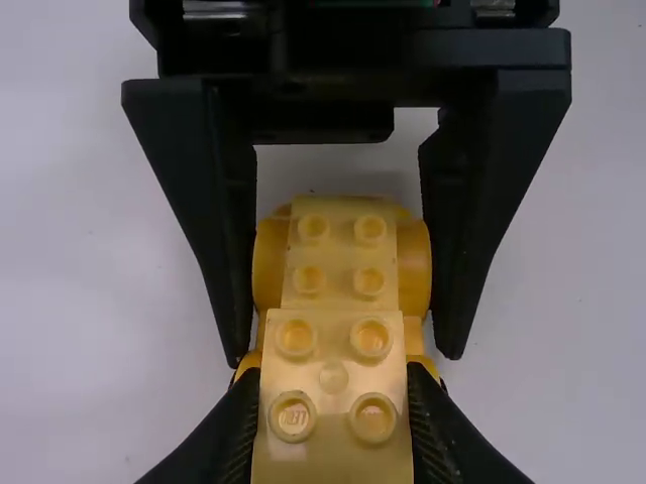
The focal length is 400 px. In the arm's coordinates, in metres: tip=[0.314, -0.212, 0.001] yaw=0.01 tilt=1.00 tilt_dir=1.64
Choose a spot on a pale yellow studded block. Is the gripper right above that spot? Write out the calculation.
Pale yellow studded block: pixel (332, 378)
Where the gripper would land: (333, 388)
Error right in the picture ≈ 0.001 m
Error up in the picture ≈ -0.001 m
Picture right, in the arm's axes = (cos(yaw), sin(yaw)) = (cos(0.01), sin(0.01)) = (1.000, 0.010)
Picture up, in the arm's axes = (-sin(yaw), cos(yaw)) = (-0.010, 1.000)
Move = error right · picture right + error up · picture up = 0.001 · (1.000, 0.010) + (-0.001) · (-0.010, 1.000) = (0.001, -0.001) m
Target = tip + move = (0.314, -0.212) + (0.001, -0.001) = (0.315, -0.213) m
Length of the move = √(0.001² + (-0.001)²) = 0.001 m
Lined up (within 0.02 m)? 0.001 < 0.02, so yes
